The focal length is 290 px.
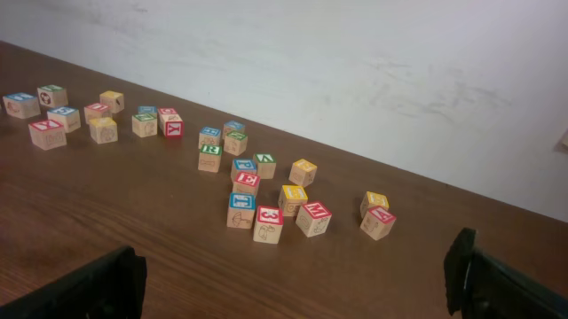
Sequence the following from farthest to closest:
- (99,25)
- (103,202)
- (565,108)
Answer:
(99,25)
(565,108)
(103,202)

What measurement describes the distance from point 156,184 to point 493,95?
0.583 meters

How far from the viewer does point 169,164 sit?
0.441 m

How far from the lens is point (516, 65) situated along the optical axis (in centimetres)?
48.5

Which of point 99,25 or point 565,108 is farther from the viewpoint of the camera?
point 99,25

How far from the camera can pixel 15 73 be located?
0.606 metres

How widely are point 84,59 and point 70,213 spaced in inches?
22.84

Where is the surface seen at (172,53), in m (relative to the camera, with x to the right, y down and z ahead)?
(-0.247, -0.239, 0.651)

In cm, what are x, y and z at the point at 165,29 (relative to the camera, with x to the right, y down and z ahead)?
(-25.6, -28.5, 63.2)

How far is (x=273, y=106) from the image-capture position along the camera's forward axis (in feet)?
2.077

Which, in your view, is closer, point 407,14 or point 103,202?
point 103,202

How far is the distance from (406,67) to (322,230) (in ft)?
1.157

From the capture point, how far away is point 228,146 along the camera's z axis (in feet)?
1.661

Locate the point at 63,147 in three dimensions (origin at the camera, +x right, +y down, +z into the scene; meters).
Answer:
(-0.320, -0.016, 0.418)

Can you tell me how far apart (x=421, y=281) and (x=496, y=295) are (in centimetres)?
31.4

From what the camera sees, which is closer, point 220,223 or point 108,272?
point 108,272

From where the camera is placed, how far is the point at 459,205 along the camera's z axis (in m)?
0.527

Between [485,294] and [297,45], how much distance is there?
0.557m

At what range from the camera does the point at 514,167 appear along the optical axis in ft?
1.812

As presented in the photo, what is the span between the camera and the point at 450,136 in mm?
557

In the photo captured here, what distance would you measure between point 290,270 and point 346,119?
37.2 cm

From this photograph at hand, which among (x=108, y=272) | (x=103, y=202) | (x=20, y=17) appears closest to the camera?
(x=108, y=272)

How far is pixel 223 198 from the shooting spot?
1.297ft
